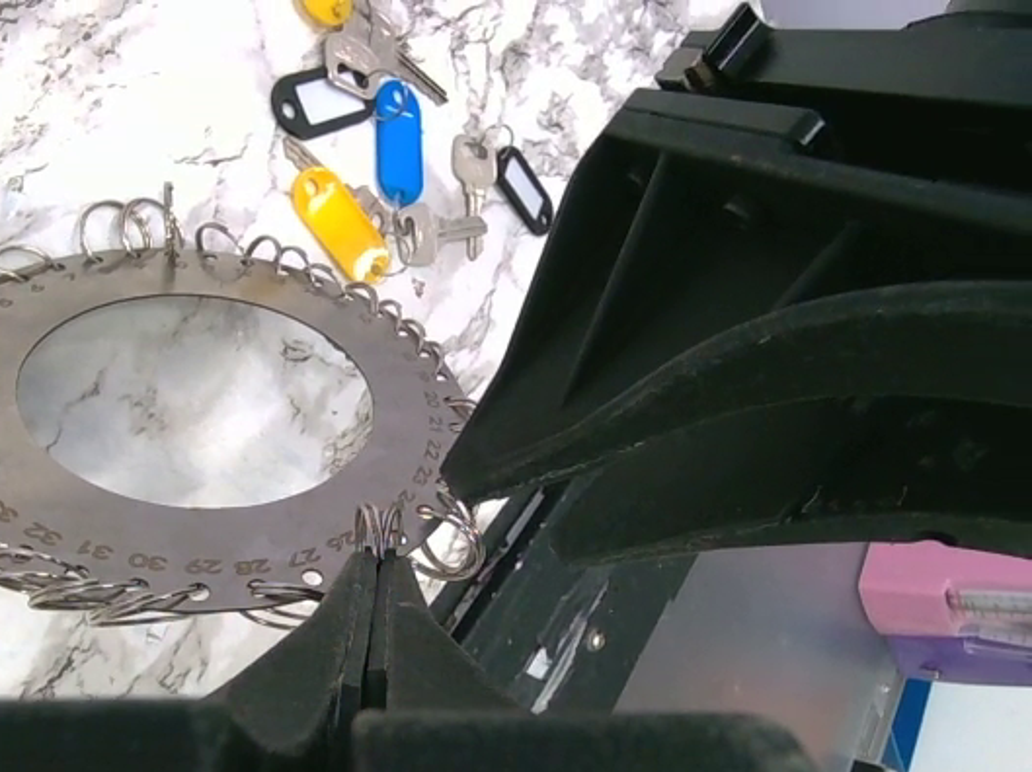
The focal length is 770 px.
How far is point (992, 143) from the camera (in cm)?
10.0
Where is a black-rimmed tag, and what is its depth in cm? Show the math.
Position in the image: (315, 108)
Endpoints: (311, 70), (331, 131)
Apparent size = sqrt((331 - 311)^2 + (131 - 70)^2) = 64 px
Physical size ≈ 2.2 cm
Depth = focal length * physical size / apparent size = 770 * 2.2 / 64 = 26.5 cm
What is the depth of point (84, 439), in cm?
22.7
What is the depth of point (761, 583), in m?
0.561
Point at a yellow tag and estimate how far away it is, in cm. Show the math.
Position in the image: (332, 213)
Endpoints: (300, 173), (381, 278)
Apparent size = sqrt((381 - 300)^2 + (278 - 173)^2) = 133 px
Physical size ≈ 4.9 cm
Depth = focal length * physical size / apparent size = 770 * 4.9 / 133 = 28.4 cm
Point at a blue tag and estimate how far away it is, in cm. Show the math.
Position in the image: (396, 112)
Endpoints: (397, 80), (401, 205)
Apparent size = sqrt((401 - 397)^2 + (205 - 80)^2) = 125 px
Physical size ≈ 5.0 cm
Depth = focal length * physical size / apparent size = 770 * 5.0 / 125 = 30.8 cm
